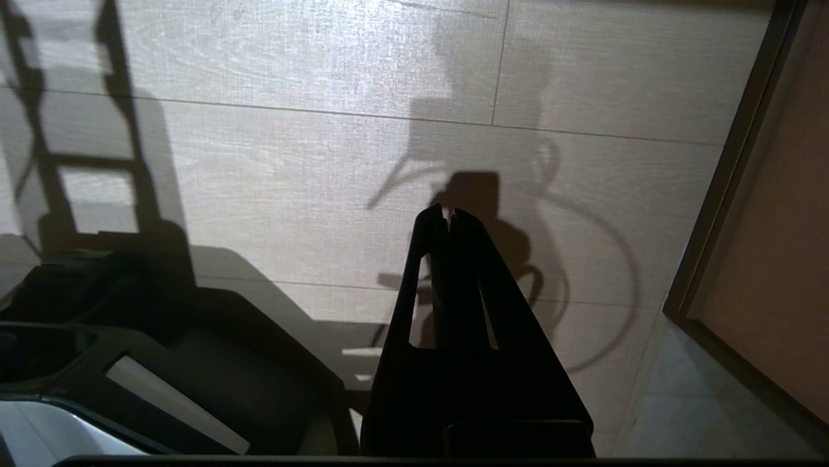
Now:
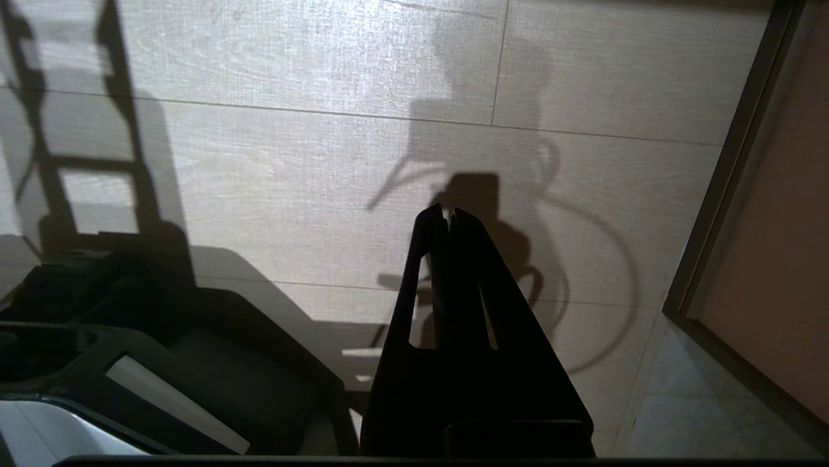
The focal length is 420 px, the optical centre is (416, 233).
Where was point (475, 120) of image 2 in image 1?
[476, 120]
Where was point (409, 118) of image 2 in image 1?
[410, 118]
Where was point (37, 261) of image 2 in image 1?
[37, 260]
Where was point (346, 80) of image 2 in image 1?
[347, 80]
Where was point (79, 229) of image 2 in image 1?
[79, 229]
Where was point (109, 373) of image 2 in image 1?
[108, 374]
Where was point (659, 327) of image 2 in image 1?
[659, 327]
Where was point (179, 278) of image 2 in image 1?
[179, 278]
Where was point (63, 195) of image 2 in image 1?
[63, 194]
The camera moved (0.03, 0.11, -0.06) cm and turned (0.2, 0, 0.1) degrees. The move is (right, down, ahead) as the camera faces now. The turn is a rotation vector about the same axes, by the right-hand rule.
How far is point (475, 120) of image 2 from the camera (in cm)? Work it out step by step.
In image 1: (476, 120)
Lens distortion: small
Without the rotation = (476, 120) rotated by (-0.2, 0, -0.1) degrees = (476, 121)
Disparity in x = 476 - 475 = 1 px, too small to triangulate
Depth by eye ~ 42.9 cm
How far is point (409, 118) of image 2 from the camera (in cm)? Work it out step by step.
In image 1: (410, 118)
Lens distortion: small
Without the rotation = (410, 118) rotated by (-0.2, 0, -0.1) degrees = (410, 120)
Disparity in y = 120 - 118 = 2 px, too small to triangulate
Depth by eye ~ 42.8 cm
